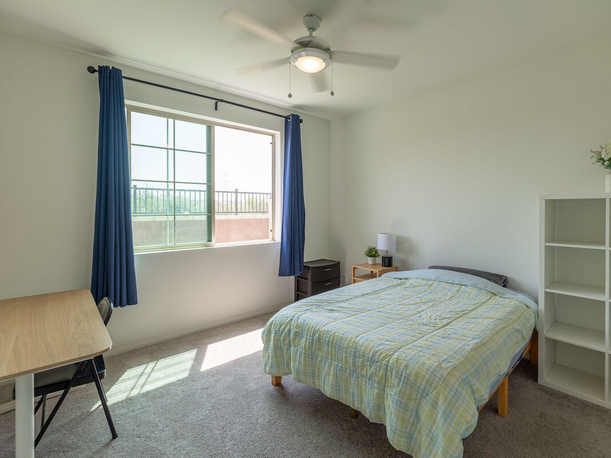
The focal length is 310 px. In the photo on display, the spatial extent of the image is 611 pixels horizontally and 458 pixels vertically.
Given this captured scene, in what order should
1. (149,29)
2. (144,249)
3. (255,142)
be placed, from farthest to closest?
1. (255,142)
2. (144,249)
3. (149,29)

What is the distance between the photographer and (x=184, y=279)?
134 inches

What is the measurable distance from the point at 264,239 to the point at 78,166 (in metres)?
2.18

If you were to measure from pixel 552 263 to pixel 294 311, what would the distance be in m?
2.22

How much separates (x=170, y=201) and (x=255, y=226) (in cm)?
114

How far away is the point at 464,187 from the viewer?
10.7 feet

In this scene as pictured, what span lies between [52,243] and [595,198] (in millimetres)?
4259

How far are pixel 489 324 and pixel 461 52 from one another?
2275 mm

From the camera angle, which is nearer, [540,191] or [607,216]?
[607,216]

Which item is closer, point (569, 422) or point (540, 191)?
point (569, 422)

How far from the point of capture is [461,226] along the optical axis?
3.28 metres

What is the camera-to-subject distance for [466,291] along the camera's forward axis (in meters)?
2.68

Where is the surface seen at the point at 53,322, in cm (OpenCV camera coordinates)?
(-139, 52, 177)

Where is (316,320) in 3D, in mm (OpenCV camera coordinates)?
(82, 624, 2083)

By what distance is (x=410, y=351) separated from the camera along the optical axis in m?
1.62

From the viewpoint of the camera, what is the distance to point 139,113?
10.6ft

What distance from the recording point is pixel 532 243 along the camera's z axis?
277cm

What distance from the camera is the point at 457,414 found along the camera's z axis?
1387 millimetres

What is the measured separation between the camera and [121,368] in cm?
273

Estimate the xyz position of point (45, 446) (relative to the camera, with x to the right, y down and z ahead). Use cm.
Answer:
(-149, 126, 184)

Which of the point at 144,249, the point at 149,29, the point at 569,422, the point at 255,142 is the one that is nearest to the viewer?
the point at 569,422

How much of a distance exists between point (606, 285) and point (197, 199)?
12.4 ft

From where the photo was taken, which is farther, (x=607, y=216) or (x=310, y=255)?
(x=310, y=255)
